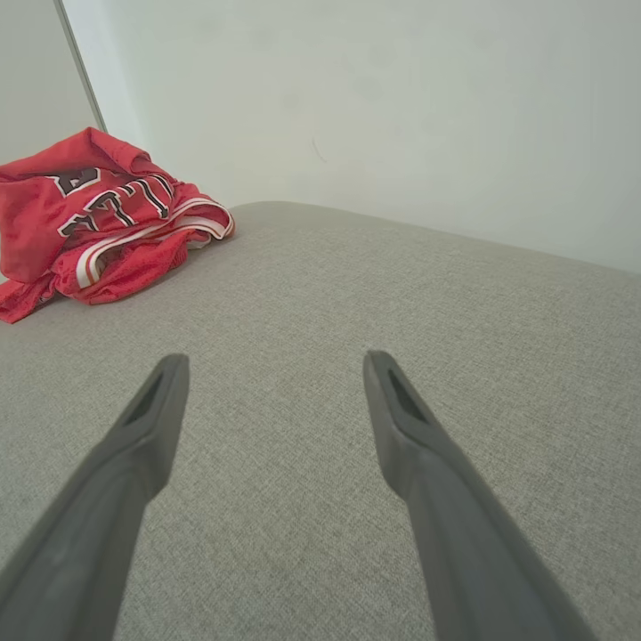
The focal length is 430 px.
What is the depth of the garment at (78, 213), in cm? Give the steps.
Real span ≈ 14.0 cm
Endpoints: (51, 147), (114, 300)
Span in pixels = √((114 − 51)² + (300 − 147)²) = 165 px
Distance = focal length × real span ÷ span in pixels = 430 × 14.0 ÷ 165 = 36.5 cm
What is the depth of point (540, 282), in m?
0.301
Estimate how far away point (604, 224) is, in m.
0.453
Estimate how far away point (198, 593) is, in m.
0.176
